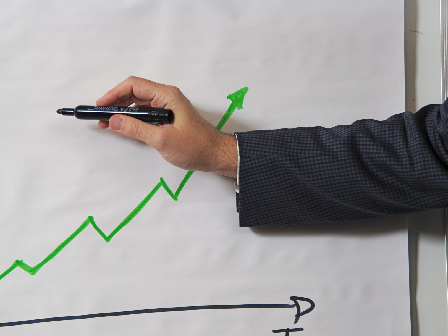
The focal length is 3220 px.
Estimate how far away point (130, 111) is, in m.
3.731
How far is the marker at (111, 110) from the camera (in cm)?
374.0
